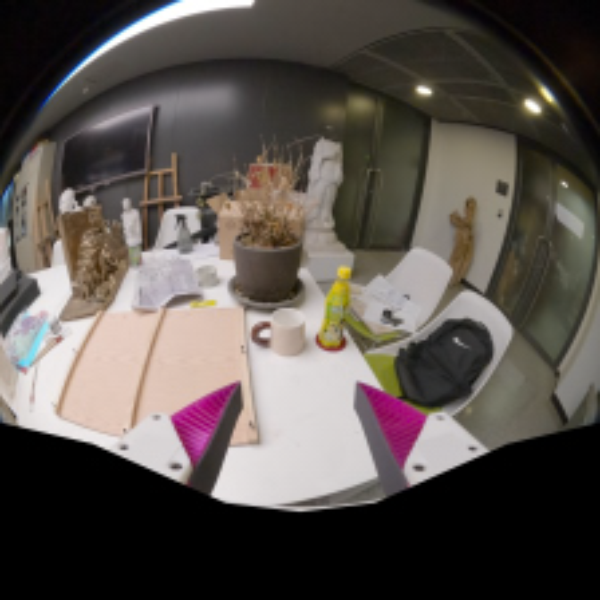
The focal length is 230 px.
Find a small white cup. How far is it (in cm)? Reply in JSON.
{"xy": [295, 341], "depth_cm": 58.0}
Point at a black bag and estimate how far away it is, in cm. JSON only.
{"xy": [440, 370], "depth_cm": 79.5}
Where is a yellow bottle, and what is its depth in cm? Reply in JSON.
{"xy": [330, 336], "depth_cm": 61.0}
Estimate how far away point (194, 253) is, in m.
1.112
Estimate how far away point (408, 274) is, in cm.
141.0
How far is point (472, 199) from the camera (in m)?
2.335
